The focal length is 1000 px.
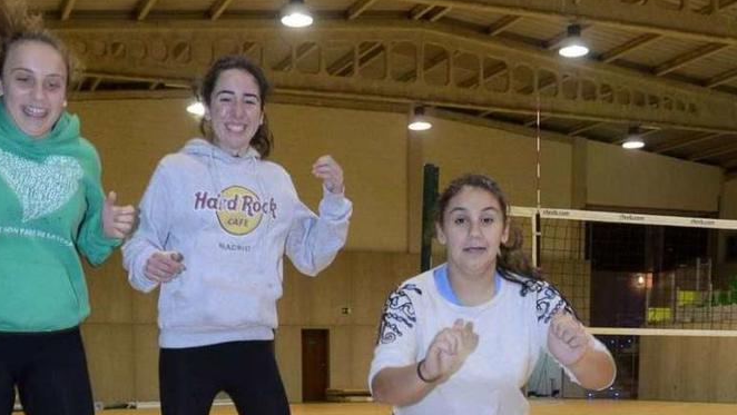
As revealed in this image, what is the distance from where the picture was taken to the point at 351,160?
26710 millimetres

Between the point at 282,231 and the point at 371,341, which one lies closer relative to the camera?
the point at 282,231

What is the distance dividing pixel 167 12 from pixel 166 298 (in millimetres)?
17266

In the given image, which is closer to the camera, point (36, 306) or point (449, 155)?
point (36, 306)

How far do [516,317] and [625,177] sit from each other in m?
27.8

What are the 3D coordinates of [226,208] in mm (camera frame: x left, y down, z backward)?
(547, 4, -3828)

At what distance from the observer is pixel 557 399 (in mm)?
27657

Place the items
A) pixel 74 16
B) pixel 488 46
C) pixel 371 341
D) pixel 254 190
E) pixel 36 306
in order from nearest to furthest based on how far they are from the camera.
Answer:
pixel 36 306 → pixel 254 190 → pixel 74 16 → pixel 488 46 → pixel 371 341

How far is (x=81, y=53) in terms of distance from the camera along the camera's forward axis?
19.3m

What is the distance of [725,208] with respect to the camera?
105 feet

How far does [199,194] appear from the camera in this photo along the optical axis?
12.5 ft

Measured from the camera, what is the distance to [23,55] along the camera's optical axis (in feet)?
11.3

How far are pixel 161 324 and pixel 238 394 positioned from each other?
0.40 m

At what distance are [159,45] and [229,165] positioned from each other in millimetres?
16873

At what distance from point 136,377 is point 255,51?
9275mm

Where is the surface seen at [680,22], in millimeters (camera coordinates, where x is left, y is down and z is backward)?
(-5394, -3195, -17398)

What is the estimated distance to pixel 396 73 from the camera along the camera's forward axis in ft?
85.3

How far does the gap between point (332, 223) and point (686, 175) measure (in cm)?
2929

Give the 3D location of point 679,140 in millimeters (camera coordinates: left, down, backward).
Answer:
(-9307, -2001, -30149)

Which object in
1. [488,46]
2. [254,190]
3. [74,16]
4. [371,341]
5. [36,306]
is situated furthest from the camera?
[371,341]

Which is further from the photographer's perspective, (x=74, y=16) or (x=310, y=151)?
(x=310, y=151)

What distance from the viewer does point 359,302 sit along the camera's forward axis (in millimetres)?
27462

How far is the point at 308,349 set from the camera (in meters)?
27.1
